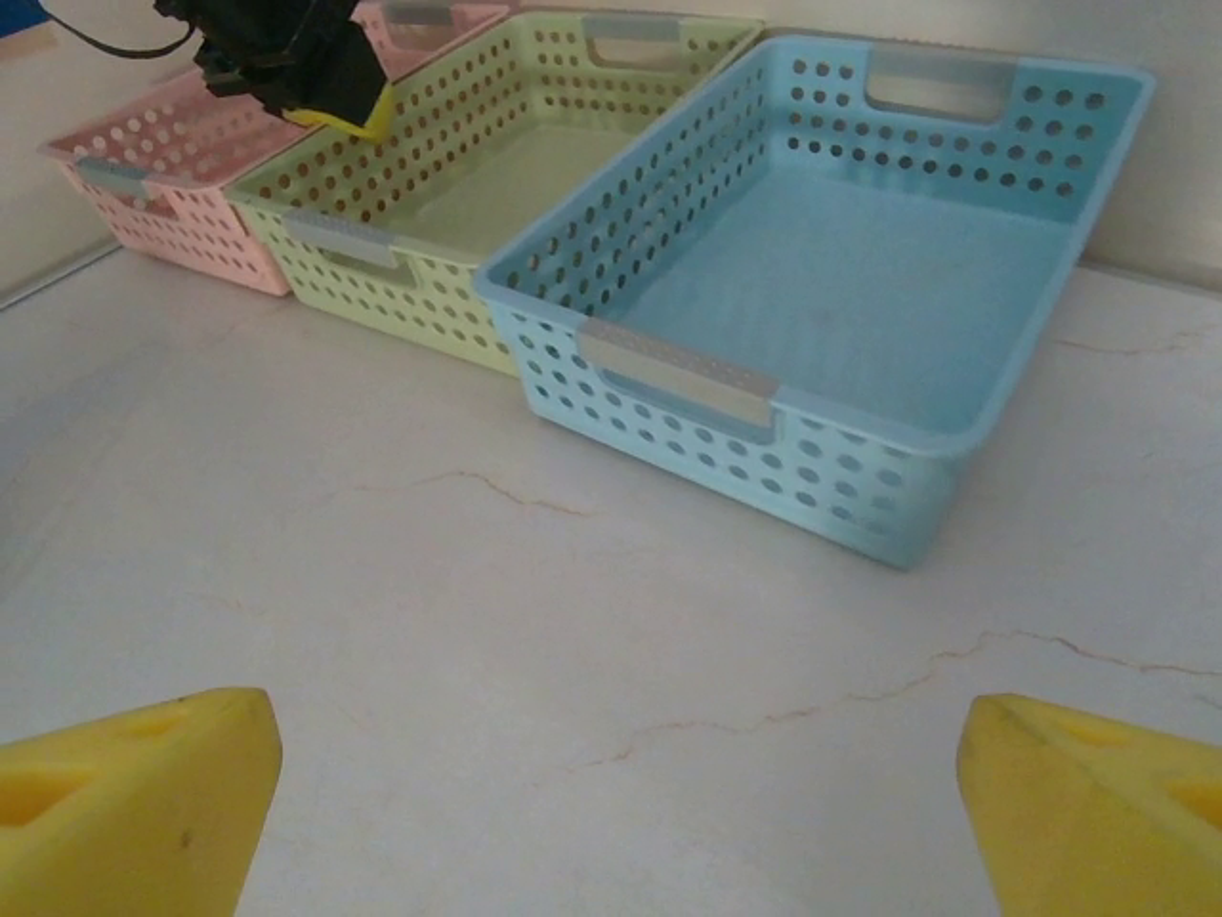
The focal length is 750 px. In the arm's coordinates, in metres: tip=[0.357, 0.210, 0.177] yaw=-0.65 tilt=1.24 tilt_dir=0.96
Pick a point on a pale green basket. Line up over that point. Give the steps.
Pale green basket: pixel (379, 234)
Spot straight below the gripper: below the picture
Offset right in the picture ≈ -0.125 m
Offset up in the picture ≈ 0.292 m
Picture right, in the arm's axes = (cos(yaw), sin(yaw)) = (cos(-0.65), sin(-0.65)) = (0.796, -0.605)
Picture up, in the arm's axes = (-sin(yaw), cos(yaw)) = (0.605, 0.796)
Move = offset right · picture right + offset up · picture up = -0.125 · (0.796, -0.605) + 0.292 · (0.605, 0.796) = (0.077, 0.308) m
New position = tip + move = (0.357, 0.210) + (0.077, 0.308) = (0.434, 0.518) m
Length of the move = √(0.077² + 0.308²) = 0.317 m
Lined up before moving (within 0.02 m)? 0.317 ≥ 0.02, so no
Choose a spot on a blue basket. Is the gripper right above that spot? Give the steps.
Blue basket: pixel (791, 304)
Spot straight below the gripper: below the picture
Offset right in the picture ≈ 0.079 m
Offset up in the picture ≈ 0.301 m
Picture right, in the arm's axes = (cos(yaw), sin(yaw)) = (cos(-0.65), sin(-0.65)) = (0.796, -0.605)
Picture up, in the arm's axes = (-sin(yaw), cos(yaw)) = (0.605, 0.796)
Move = offset right · picture right + offset up · picture up = 0.079 · (0.796, -0.605) + 0.301 · (0.605, 0.796) = (0.245, 0.192) m
New position = tip + move = (0.357, 0.210) + (0.245, 0.192) = (0.602, 0.402) m
Length of the move = √(0.245² + 0.192²) = 0.311 m
Lined up (within 0.02 m)? 0.311 ≥ 0.02, so no
